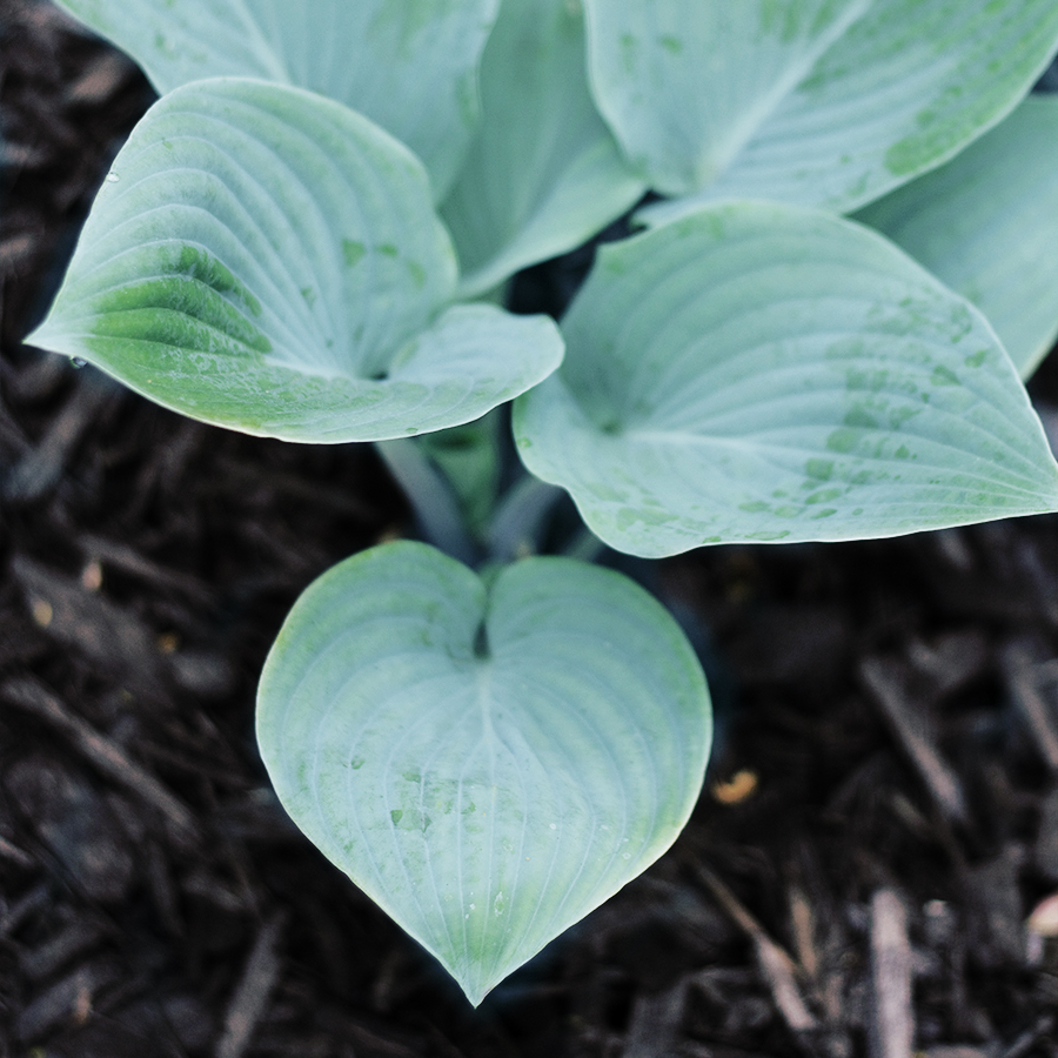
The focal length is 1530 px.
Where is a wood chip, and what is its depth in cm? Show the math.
Position in the image: (765, 957)
Edge pixels: (700, 865), (811, 1031)
Apparent size = sqrt((811 - 700)^2 + (1031 - 865)^2) = 200 px
Real size ≈ 5.2 cm
Depth = focal length * real size / apparent size = 1530 * 5.2 / 200 = 39.8 cm
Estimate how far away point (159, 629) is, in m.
0.420
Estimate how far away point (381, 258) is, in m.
0.347
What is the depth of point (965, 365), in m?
0.322
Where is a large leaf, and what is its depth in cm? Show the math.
Position in the image: (283, 275)
Edge pixels: (95, 205), (537, 379)
Apparent size = sqrt((537 - 95)^2 + (379 - 205)^2) = 475 px
Real size ≈ 9.8 cm
Depth = focal length * real size / apparent size = 1530 * 9.8 / 475 = 31.6 cm
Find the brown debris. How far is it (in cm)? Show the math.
Position in the image: (915, 735)
Edge pixels: (871, 657), (964, 824)
Apparent size = sqrt((964 - 871)^2 + (824 - 657)^2) = 191 px
Real size ≈ 5.4 cm
Depth = focal length * real size / apparent size = 1530 * 5.4 / 191 = 43.3 cm
